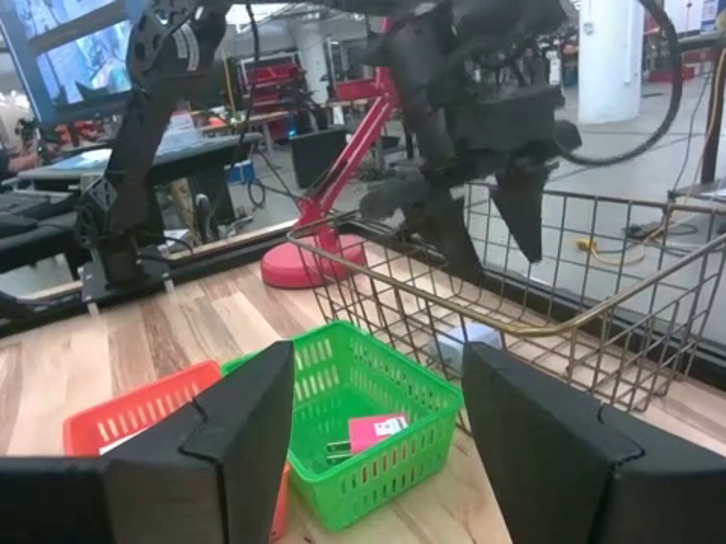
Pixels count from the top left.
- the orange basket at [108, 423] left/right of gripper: Left
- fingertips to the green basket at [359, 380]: 0.303 m
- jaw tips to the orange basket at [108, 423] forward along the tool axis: 0.190 m
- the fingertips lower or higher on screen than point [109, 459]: Higher
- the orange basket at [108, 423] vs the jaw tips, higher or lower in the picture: Lower
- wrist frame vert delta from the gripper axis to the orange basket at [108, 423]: Down by 0.163 m
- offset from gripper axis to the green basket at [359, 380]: Right by 0.011 m; down by 0.167 m
